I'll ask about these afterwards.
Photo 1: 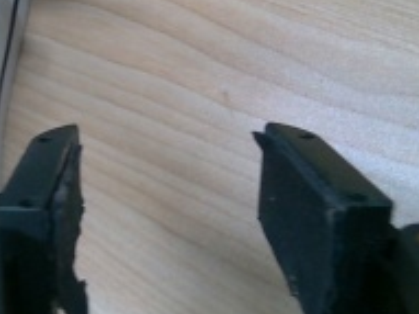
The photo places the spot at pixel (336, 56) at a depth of 16 cm.
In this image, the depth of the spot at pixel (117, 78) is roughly 17 cm.
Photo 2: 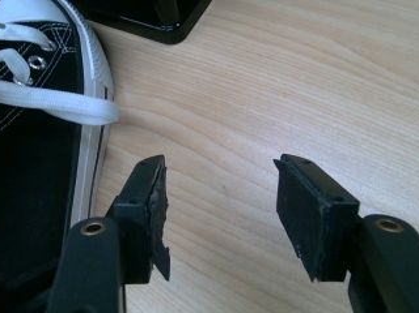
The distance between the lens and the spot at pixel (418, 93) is 18 cm.
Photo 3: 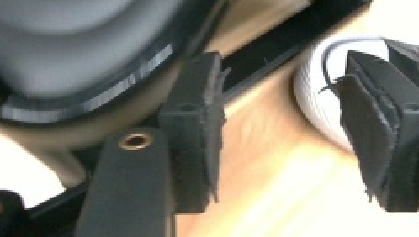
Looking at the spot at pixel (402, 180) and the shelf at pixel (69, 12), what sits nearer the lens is the spot at pixel (402, 180).
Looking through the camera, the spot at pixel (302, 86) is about 24 cm away.
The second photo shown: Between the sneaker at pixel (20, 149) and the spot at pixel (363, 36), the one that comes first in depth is the sneaker at pixel (20, 149).
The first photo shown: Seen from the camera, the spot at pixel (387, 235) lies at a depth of 8 cm.
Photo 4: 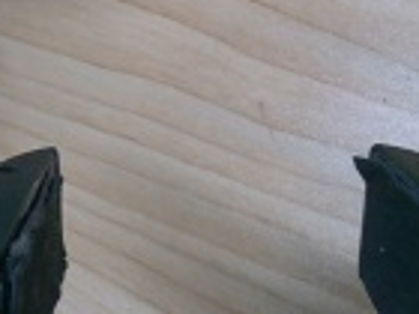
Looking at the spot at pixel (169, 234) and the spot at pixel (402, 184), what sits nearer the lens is the spot at pixel (402, 184).
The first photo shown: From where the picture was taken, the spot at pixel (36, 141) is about 9 cm away.
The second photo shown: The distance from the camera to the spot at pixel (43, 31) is 18 cm.
